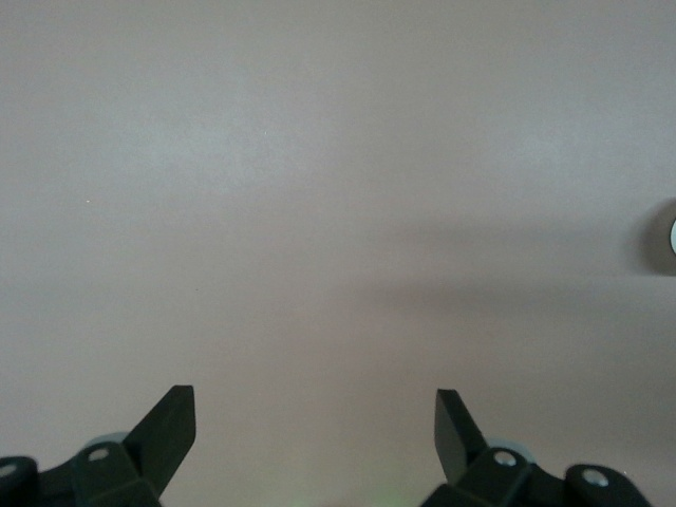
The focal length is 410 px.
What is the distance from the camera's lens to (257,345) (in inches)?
25.07

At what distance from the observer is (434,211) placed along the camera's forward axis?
60.2cm

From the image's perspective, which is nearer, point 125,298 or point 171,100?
point 171,100

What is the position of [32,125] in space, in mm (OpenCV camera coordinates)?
(-447, -192, 587)

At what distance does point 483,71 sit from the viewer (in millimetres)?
571

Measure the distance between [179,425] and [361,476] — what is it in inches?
24.37

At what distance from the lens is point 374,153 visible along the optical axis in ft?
1.934

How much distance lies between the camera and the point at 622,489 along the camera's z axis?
0.308 ft

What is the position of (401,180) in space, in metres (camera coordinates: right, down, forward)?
(0.088, -0.113, 0.595)

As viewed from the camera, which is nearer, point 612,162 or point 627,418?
point 612,162

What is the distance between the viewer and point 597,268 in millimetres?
612

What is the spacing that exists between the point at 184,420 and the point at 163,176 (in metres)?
0.528

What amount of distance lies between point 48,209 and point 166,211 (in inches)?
7.03

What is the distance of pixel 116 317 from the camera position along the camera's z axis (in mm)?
632

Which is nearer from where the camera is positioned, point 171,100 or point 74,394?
point 171,100

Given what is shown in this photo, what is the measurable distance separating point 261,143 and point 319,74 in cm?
12.6

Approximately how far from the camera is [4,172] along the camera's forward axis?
0.598 meters

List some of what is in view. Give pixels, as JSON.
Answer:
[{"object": "bowl", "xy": [672, 237]}]
